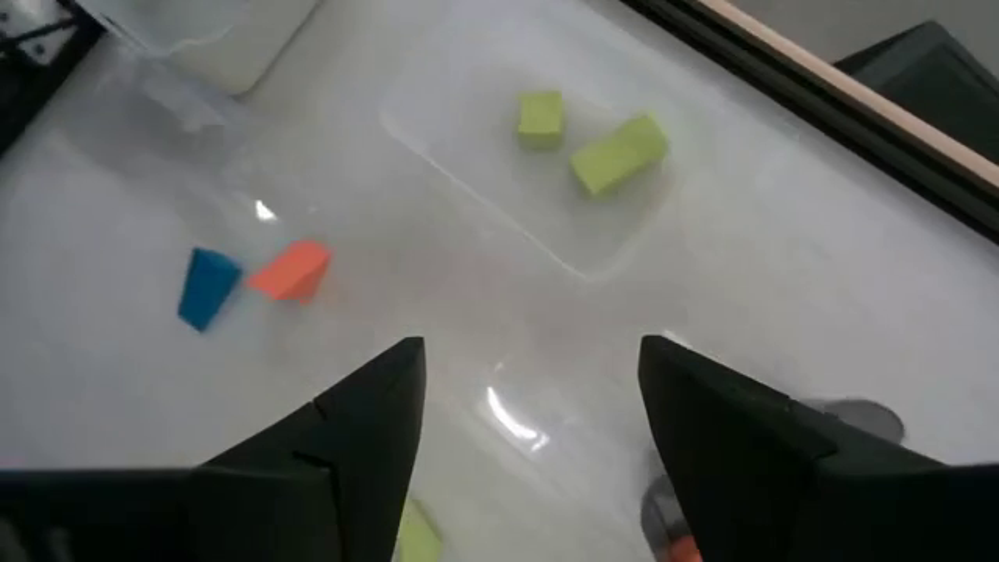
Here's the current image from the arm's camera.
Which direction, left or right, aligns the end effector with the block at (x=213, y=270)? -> Left
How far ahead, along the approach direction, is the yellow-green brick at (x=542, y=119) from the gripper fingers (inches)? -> 10.4 inches
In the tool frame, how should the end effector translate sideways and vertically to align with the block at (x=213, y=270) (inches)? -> Left 8.9 inches; down 2.9 inches
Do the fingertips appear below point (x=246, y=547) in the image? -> No
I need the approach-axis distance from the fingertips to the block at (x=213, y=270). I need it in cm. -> 26.6 centimetres
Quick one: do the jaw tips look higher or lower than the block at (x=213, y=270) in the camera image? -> Lower
